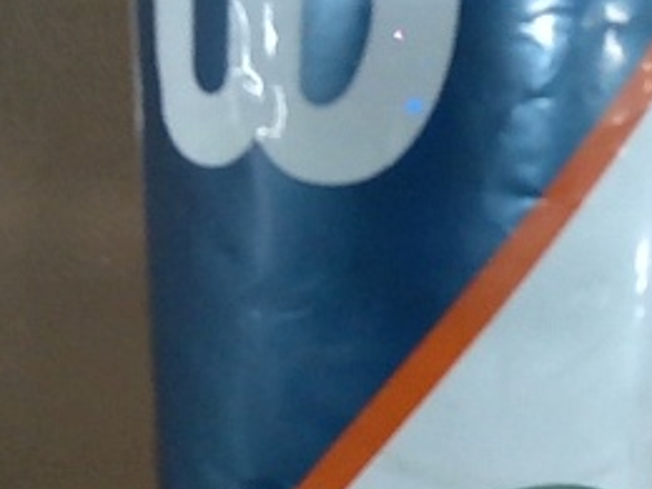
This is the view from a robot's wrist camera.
Operator: What's the distance to the point at (x=547, y=141) from the camera position (centimetres)?
Robot: It's 8 cm away.
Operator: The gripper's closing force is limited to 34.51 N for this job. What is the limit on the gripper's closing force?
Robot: 34.51 N
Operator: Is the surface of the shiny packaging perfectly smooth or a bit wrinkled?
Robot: It is a bit wrinkled, with small creases catching the light.
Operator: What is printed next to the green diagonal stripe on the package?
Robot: The diagonal stripe is orange, not green, and it runs between a dark blue area and a white area.
Operator: Depth of the can seen at (x=462, y=252) from the viewer (centimetres)?
Robot: Approximately 8 cm.
Operator: Say the depth of the point at (x=630, y=410). (in centimetres)
Robot: 9 cm.
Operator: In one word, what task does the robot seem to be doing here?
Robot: Unclear
Operator: What's the distance to the point at (x=477, y=8) from the camera position (centimetres)?
Robot: I'd say 8 cm.
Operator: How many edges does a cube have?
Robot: A cube has twelve edges.
